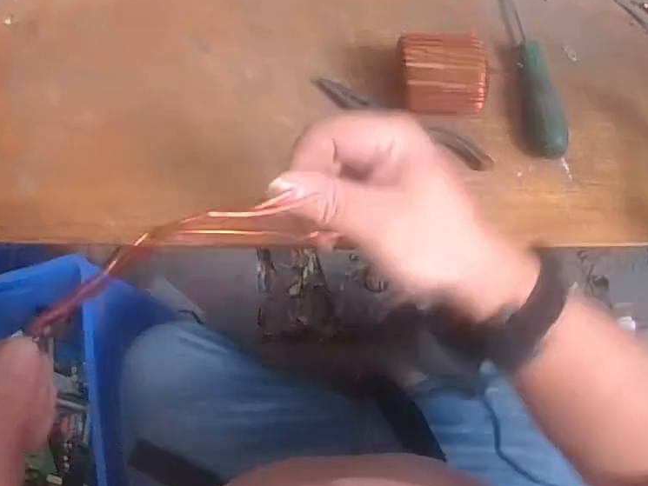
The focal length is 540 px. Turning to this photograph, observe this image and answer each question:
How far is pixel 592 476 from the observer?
0.884 ft

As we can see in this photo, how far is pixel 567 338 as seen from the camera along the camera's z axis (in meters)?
0.26

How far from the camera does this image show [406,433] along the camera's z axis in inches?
19.25

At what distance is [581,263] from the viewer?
3.600 ft

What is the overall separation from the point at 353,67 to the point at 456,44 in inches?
4.01

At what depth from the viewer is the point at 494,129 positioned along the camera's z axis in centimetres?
43.0

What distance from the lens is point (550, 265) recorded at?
1088mm

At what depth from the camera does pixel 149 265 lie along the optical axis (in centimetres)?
115.1

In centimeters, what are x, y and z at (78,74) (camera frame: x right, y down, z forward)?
(-24.2, -16.9, 47.6)

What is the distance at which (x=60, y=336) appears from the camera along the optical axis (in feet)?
2.92

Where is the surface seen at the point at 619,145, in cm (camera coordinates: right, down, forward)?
(26.2, -8.3, 41.6)

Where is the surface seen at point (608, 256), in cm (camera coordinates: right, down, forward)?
(65.0, 3.3, 110.0)

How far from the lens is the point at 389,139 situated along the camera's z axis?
23.5 cm
